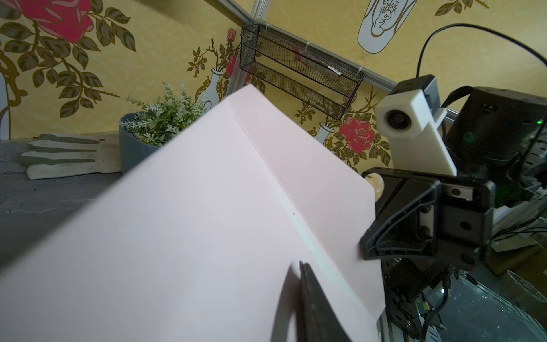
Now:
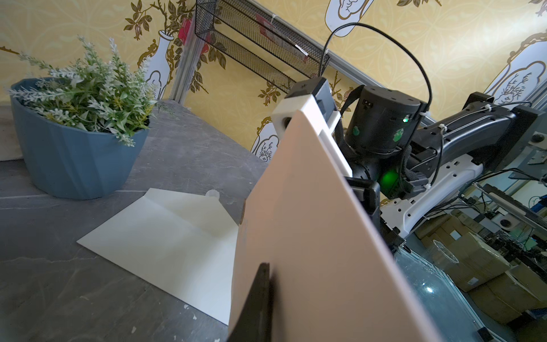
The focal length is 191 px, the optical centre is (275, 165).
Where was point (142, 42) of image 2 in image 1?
[199, 78]
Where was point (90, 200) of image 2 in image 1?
hidden
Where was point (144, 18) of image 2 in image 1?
[201, 60]
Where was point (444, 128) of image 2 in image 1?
moved
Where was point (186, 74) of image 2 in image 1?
hidden
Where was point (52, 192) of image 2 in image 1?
hidden
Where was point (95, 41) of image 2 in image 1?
[166, 82]
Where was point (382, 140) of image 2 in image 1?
moved
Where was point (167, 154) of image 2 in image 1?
hidden
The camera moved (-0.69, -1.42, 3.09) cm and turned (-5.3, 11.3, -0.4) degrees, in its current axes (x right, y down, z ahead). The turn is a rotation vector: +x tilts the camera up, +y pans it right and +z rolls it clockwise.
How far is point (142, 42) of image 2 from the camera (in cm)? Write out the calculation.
Match in image 1: (199, 78)
Lens distortion: small, but non-square pixels can throw off triangulation
Depth ≈ 55.2 cm
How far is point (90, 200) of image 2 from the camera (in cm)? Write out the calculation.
Match in image 1: hidden, so can't triangulate
Depth ≈ 28.7 cm
